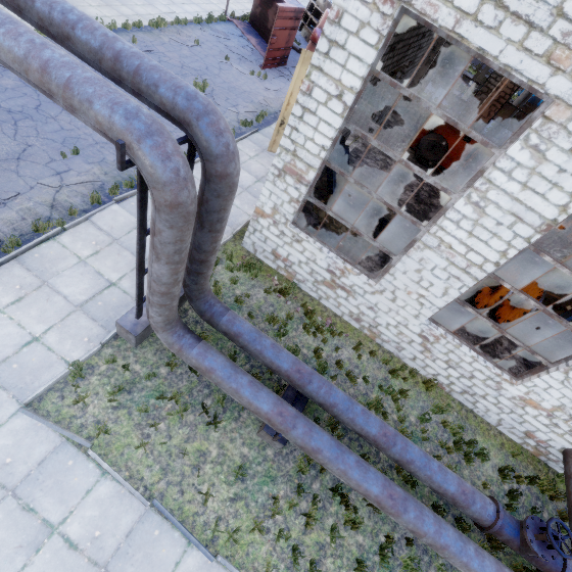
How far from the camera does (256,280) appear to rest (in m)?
9.92

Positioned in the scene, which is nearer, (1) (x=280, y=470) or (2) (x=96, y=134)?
(1) (x=280, y=470)

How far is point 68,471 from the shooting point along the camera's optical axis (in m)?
5.88

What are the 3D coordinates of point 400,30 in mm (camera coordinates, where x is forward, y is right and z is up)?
(9798, 3459, 7718)

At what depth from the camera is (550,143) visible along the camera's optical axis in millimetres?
5444

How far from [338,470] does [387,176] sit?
1388cm

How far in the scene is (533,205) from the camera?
6079 millimetres

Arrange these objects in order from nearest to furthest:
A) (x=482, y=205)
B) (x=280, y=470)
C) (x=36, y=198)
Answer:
(x=482, y=205) < (x=280, y=470) < (x=36, y=198)

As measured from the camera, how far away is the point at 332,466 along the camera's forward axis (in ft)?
21.1

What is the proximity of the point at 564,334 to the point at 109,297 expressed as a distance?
14040 mm

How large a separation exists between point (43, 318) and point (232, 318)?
4142mm

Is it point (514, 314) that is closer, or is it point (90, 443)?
point (90, 443)

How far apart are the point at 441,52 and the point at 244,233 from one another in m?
18.3

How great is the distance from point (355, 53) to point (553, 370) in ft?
27.5

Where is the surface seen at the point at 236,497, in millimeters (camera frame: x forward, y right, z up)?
(6564, -993, -4228)

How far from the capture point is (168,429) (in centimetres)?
681

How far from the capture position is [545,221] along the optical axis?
613 cm

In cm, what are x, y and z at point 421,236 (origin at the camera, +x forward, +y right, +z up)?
(762, 315, 116)

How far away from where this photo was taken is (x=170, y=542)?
582cm

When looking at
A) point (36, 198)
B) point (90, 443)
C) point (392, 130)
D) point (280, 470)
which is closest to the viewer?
point (90, 443)

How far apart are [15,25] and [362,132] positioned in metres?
5.70

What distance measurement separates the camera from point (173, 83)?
4377 millimetres
